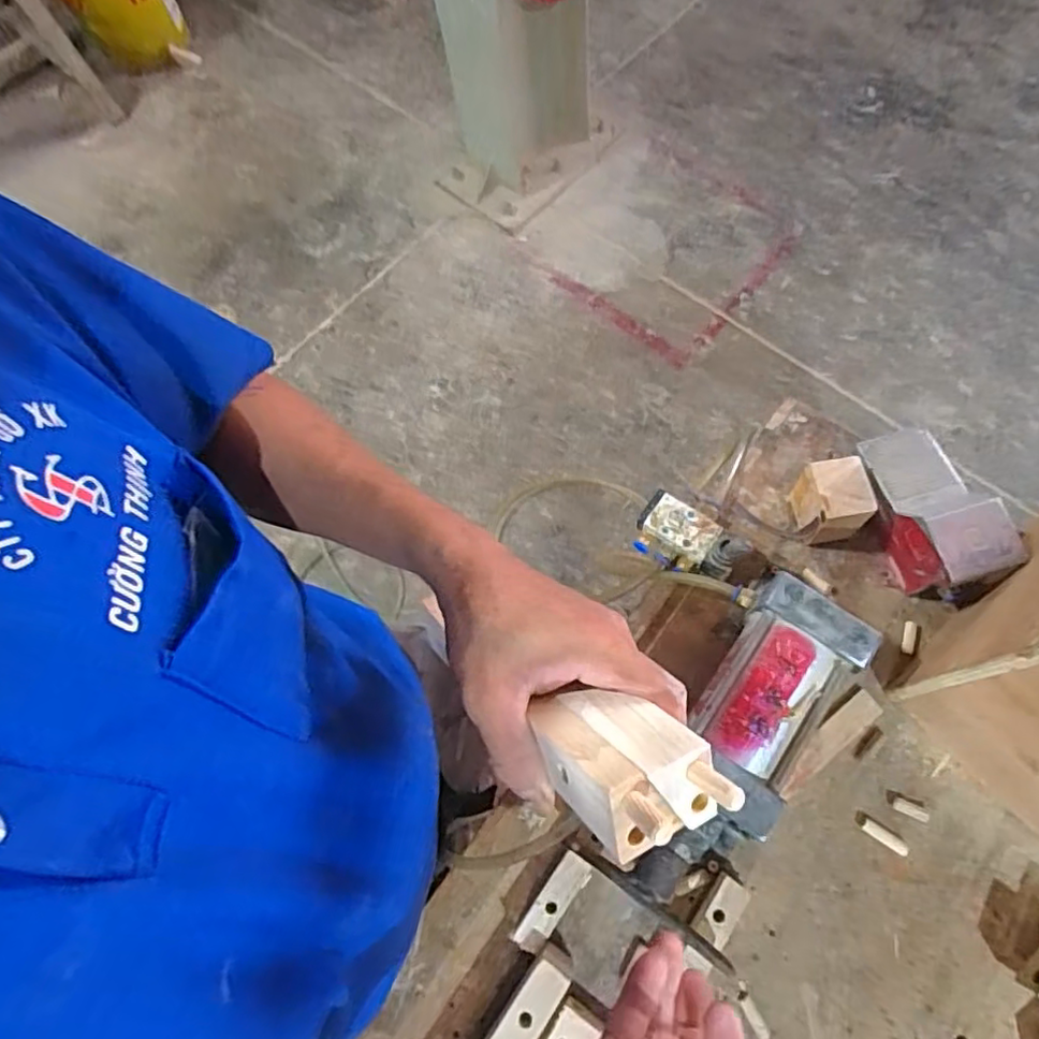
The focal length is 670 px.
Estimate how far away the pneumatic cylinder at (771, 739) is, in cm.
54.2
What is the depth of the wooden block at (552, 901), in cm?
53.1
